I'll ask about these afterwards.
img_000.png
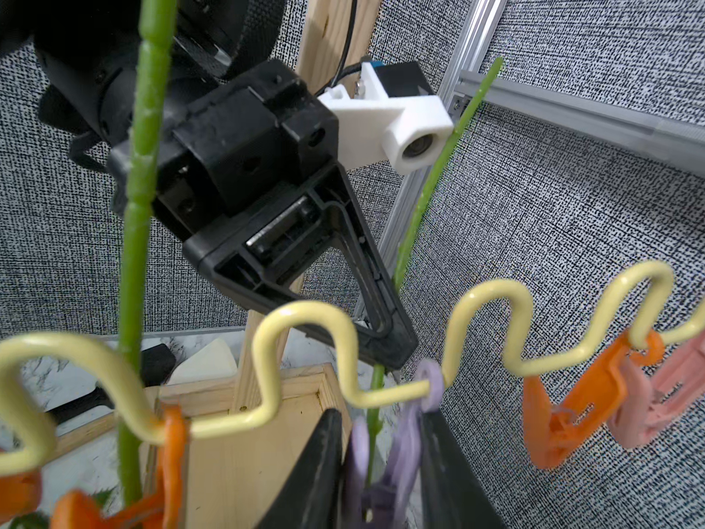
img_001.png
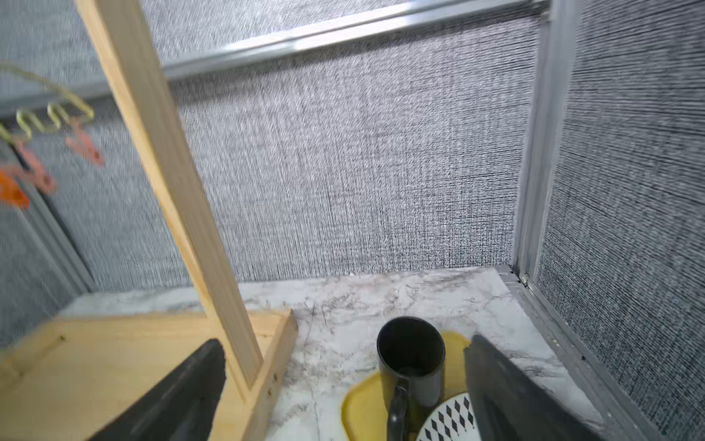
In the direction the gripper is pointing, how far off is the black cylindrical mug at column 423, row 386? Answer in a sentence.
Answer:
The black cylindrical mug at column 423, row 386 is 99mm ahead.
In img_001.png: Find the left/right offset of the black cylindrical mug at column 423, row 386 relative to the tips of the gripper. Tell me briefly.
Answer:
Probably 84mm right.
